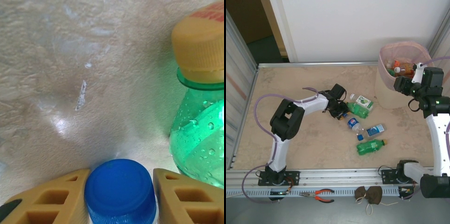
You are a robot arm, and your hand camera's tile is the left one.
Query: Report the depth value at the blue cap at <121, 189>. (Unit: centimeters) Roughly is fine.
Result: 7 cm
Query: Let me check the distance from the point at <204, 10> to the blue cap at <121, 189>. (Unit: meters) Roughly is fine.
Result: 0.07 m
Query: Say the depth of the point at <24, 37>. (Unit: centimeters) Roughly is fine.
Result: 5 cm
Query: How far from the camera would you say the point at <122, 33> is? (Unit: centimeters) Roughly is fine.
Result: 6 cm
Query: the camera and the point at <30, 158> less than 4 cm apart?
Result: no
